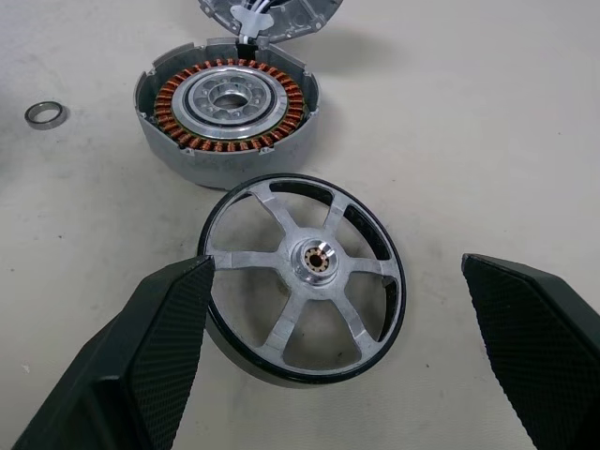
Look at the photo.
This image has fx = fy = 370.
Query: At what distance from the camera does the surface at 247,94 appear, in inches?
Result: about 7.7 inches
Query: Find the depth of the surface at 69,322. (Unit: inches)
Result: about 5.8 inches
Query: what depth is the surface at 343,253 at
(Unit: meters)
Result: about 0.145 meters
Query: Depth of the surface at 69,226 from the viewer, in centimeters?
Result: about 17.1 centimeters
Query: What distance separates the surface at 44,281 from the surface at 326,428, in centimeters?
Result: about 12.9 centimeters
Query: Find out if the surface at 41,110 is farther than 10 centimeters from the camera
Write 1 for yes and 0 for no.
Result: 1
